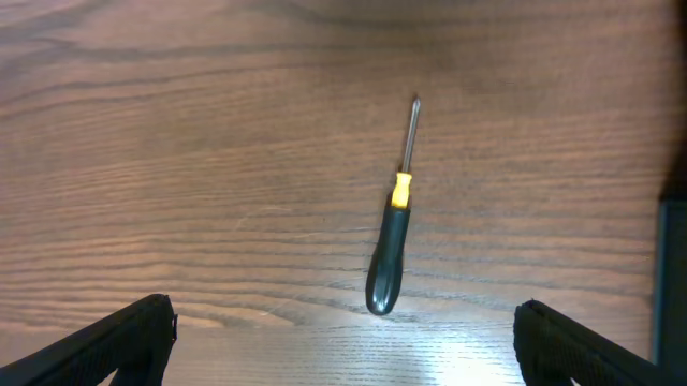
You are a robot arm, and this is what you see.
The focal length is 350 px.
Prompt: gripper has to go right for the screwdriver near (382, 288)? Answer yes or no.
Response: yes

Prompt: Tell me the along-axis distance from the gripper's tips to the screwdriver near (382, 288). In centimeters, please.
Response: Counting only the direction the gripper points, the screwdriver near (382, 288) is ahead of the jaw tips by 11.5 cm.

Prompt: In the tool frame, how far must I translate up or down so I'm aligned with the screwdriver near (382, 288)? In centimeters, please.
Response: The up/down offset of the screwdriver near (382, 288) from the tool axis, in the gripper frame, is 9.2 cm down.

